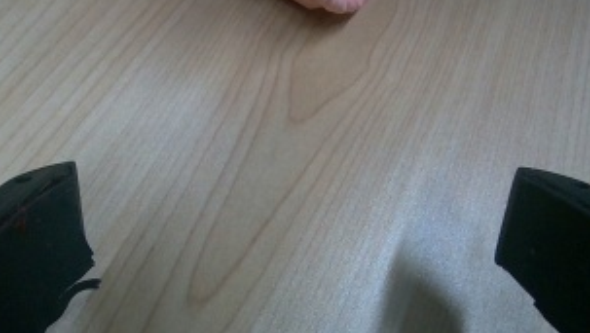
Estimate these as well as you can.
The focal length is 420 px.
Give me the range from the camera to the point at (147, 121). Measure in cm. 12.0 cm
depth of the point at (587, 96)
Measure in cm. 15.0 cm
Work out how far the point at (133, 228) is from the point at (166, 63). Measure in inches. 2.2 in
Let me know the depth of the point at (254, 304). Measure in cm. 10.2 cm
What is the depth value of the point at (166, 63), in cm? 13.1 cm
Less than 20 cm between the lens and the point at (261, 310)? Yes
